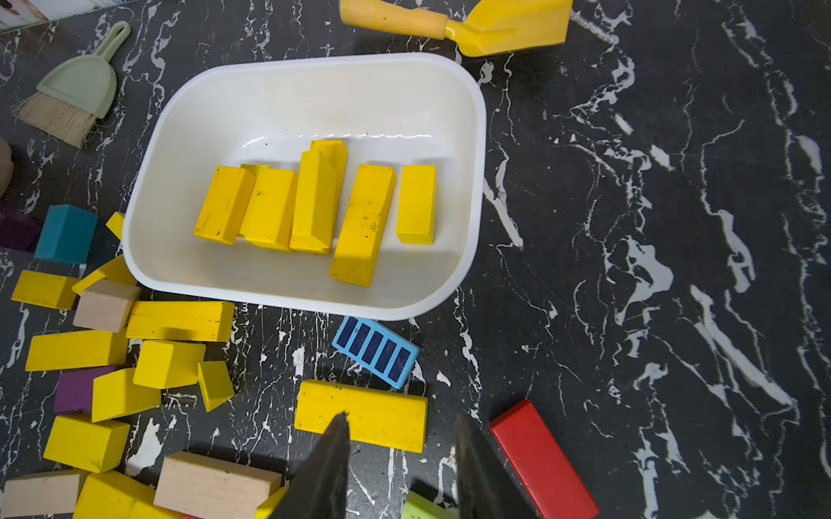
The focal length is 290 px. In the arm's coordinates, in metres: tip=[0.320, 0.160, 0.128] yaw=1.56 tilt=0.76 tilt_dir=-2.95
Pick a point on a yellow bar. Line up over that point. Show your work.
Yellow bar: at (388, 417)
Spot straight below the gripper: (436, 388)
Offset right in the image ≈ -0.031 m
Offset up in the image ≈ -0.015 m
Image right, in the arm's axes = (cos(yaw), sin(yaw)) = (cos(1.56), sin(1.56)) = (0.011, 1.000)
Image up, in the arm's axes = (-sin(yaw), cos(yaw)) = (-1.000, 0.011)
Move = offset right × image right + offset up × image up = -0.031 × (0.011, 1.000) + (-0.015) × (-1.000, 0.011) = (0.015, -0.031) m
Target = tip + move = (0.320, 0.160) + (0.015, -0.031) = (0.335, 0.129) m
Distance to move = √(0.015² + (-0.031)²) = 0.034 m
Lined up already (within 0.02 m)? 0.034 ≥ 0.02, so no
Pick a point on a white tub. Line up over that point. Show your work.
White tub: at (402, 105)
Spot straight below the gripper: (436, 388)
Offset right in the image ≈ -0.018 m
Offset up in the image ≈ 0.194 m
Image right, in the arm's axes = (cos(yaw), sin(yaw)) = (cos(1.56), sin(1.56)) = (0.011, 1.000)
Image up, in the arm's axes = (-sin(yaw), cos(yaw)) = (-1.000, 0.011)
Move = offset right × image right + offset up × image up = -0.018 × (0.011, 1.000) + 0.194 × (-1.000, 0.011) = (-0.194, -0.016) m
Target = tip + move = (0.320, 0.160) + (-0.194, -0.016) = (0.126, 0.144) m
Distance to move = √((-0.194)² + (-0.016)²) = 0.195 m
Lined up already (within 0.02 m)? 0.195 ≥ 0.02, so no
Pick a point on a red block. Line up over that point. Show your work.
Red block: at (546, 472)
Spot straight below the gripper: (436, 388)
Offset right in the image ≈ 0.064 m
Offset up in the image ≈ -0.039 m
Image right, in the arm's axes = (cos(yaw), sin(yaw)) = (cos(1.56), sin(1.56)) = (0.011, 1.000)
Image up, in the arm's axes = (-sin(yaw), cos(yaw)) = (-1.000, 0.011)
Move = offset right × image right + offset up × image up = 0.064 × (0.011, 1.000) + (-0.039) × (-1.000, 0.011) = (0.040, 0.064) m
Target = tip + move = (0.320, 0.160) + (0.040, 0.064) = (0.360, 0.224) m
Distance to move = √(0.040² + 0.064²) = 0.075 m
Lined up already (within 0.02 m)? 0.075 ≥ 0.02, so no
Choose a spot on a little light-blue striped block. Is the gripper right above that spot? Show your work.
Little light-blue striped block: at (370, 344)
Spot straight below the gripper: (436, 388)
Offset right in the image ≈ -0.044 m
Offset up in the image ≈ 0.028 m
Image right, in the arm's axes = (cos(yaw), sin(yaw)) = (cos(1.56), sin(1.56)) = (0.011, 1.000)
Image up, in the arm's axes = (-sin(yaw), cos(yaw)) = (-1.000, 0.011)
Move = offset right × image right + offset up × image up = -0.044 × (0.011, 1.000) + 0.028 × (-1.000, 0.011) = (-0.028, -0.044) m
Target = tip + move = (0.320, 0.160) + (-0.028, -0.044) = (0.292, 0.116) m
Distance to move = √((-0.028)² + (-0.044)²) = 0.052 m
Lined up (within 0.02 m)? 0.052 ≥ 0.02, so no
